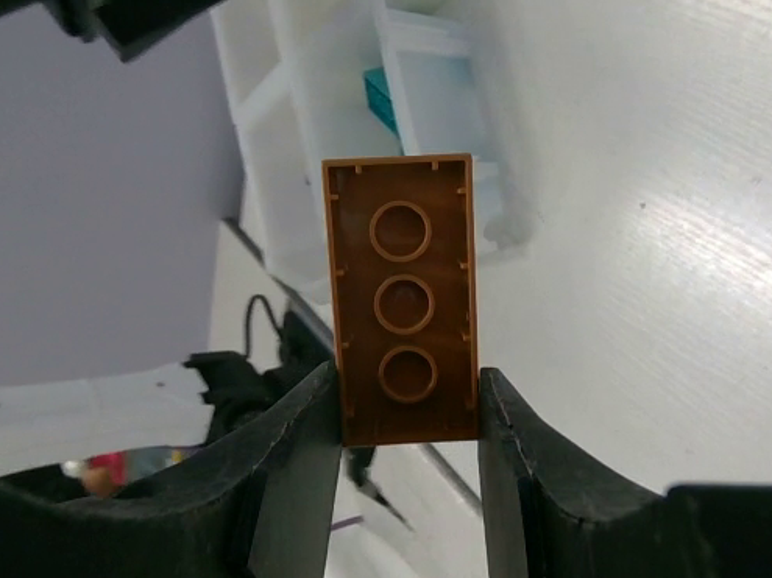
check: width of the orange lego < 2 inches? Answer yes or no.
Yes
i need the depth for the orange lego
The orange lego sits about 4.9 inches away.
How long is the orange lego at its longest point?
About 2.3 inches.
